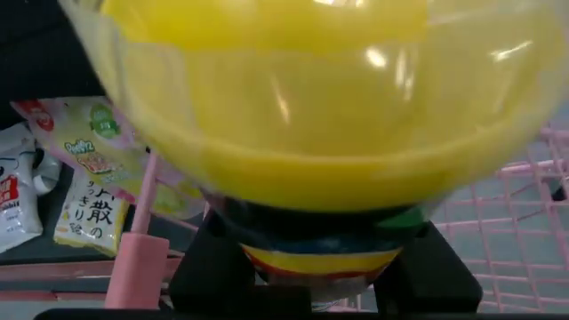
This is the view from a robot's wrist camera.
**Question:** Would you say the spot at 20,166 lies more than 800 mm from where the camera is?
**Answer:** nope

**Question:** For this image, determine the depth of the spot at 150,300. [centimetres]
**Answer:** about 16.3 cm

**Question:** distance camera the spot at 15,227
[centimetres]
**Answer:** about 48.5 cm

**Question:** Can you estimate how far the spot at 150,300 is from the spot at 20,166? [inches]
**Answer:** about 19.7 in

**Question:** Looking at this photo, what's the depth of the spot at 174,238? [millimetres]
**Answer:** about 404 mm

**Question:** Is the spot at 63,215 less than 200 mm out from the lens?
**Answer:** nope

